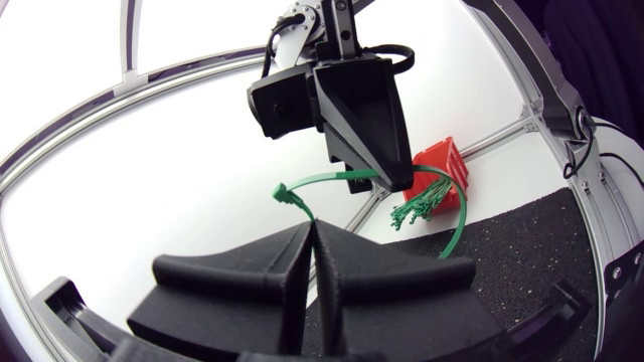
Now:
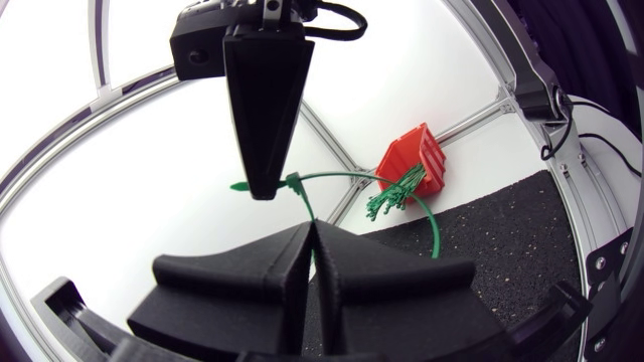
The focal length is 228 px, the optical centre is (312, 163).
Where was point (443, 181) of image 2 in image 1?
[466, 195]
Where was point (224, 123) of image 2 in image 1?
[250, 121]
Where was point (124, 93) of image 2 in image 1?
[150, 80]
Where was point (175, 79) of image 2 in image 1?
[204, 73]
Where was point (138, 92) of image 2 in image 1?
[165, 80]
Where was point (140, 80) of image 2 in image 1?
[167, 70]
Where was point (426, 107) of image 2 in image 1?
[452, 121]
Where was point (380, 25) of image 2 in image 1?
[412, 37]
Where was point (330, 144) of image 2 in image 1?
hidden
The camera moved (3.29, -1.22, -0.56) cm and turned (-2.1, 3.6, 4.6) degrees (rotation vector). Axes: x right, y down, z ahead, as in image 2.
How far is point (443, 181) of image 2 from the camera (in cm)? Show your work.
Same point in image 1: (466, 195)
Lens distortion: too large to triangulate
Depth by eye ≈ 51.4 cm
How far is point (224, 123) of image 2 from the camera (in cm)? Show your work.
Same point in image 1: (250, 121)
Lens distortion: small
With the camera's turn undone = (250, 121) rotated by (2.1, -3.6, -4.6) degrees = (230, 117)
Shift in x = 230 - 224 = 6 px, too small to triangulate
Depth by eye ≈ 74.8 cm
